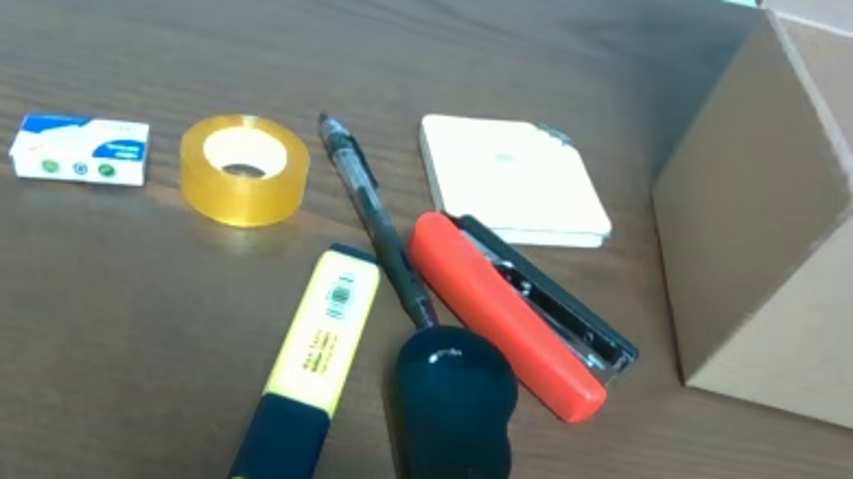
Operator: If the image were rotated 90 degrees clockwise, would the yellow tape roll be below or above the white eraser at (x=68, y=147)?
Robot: below
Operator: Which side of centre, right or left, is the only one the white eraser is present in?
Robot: left
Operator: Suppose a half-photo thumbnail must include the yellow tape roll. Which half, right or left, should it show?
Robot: left
